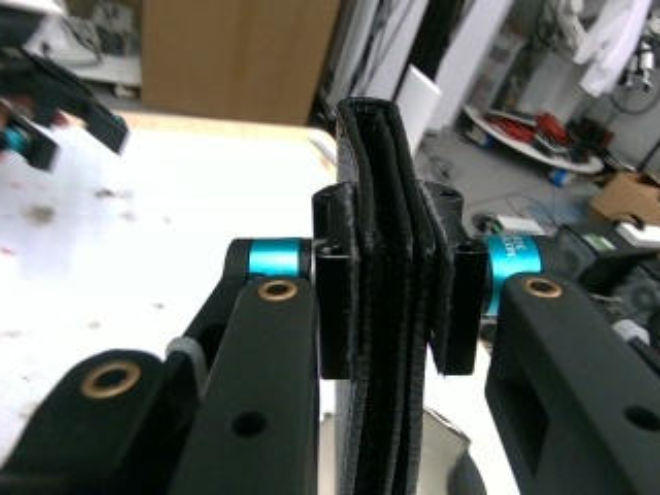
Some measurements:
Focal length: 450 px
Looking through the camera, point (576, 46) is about 2407 mm away.
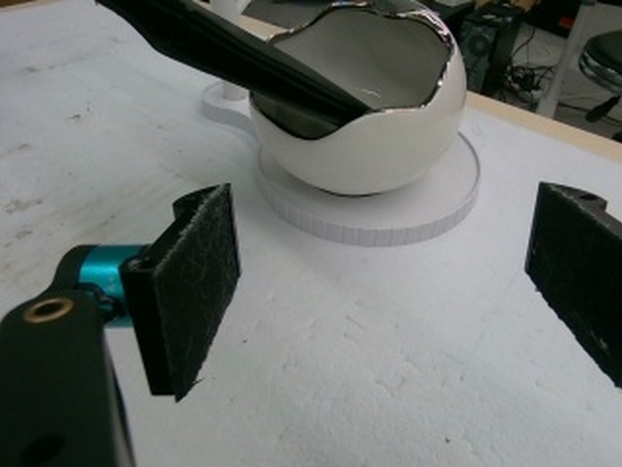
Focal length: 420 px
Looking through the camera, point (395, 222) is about 264 mm away.
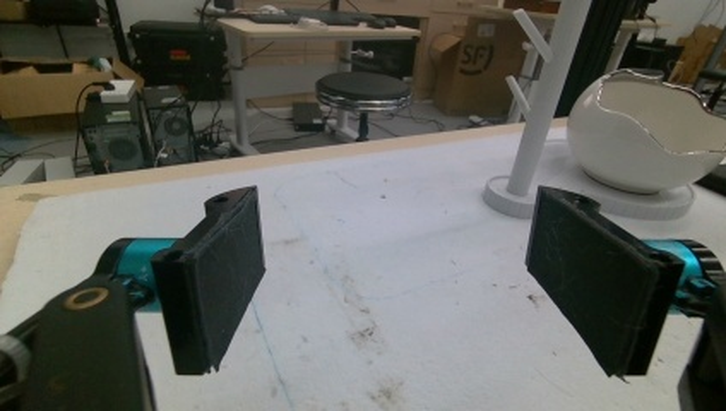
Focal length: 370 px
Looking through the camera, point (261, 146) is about 1991 mm away.
